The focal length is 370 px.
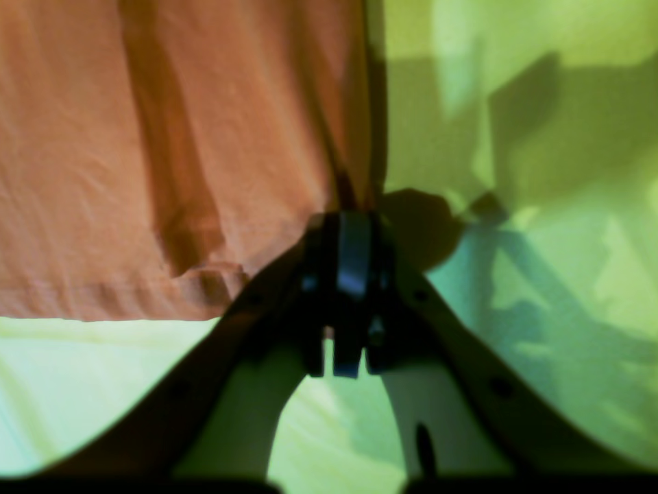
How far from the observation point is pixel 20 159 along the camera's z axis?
171 mm

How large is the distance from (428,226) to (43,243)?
0.181m

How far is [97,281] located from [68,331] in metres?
0.052

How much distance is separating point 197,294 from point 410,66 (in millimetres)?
122

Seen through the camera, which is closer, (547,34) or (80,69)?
(547,34)

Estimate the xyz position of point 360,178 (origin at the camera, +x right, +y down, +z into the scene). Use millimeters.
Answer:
(11, -23, 125)

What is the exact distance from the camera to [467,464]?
60 millimetres

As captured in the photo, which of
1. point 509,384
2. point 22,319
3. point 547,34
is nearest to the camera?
point 509,384

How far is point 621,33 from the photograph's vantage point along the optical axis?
0.303 feet

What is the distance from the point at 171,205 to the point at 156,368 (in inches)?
3.67

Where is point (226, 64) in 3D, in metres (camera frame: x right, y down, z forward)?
(-0.035, -0.063, 0.129)

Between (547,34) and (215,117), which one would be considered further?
(215,117)

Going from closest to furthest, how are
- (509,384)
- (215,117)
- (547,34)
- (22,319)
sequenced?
(509,384), (547,34), (215,117), (22,319)

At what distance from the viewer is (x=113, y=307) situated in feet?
0.603

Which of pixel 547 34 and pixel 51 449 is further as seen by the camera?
pixel 51 449

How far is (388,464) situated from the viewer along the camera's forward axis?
0.172 metres

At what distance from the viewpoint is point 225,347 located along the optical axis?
7.2 centimetres

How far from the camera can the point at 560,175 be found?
0.109 metres

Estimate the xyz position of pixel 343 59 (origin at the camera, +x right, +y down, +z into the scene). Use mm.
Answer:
(5, -57, 114)

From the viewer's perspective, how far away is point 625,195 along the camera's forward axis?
0.105 meters

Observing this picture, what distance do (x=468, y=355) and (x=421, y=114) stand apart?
0.078 meters

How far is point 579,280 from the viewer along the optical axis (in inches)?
4.68

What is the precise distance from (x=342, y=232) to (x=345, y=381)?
0.288ft
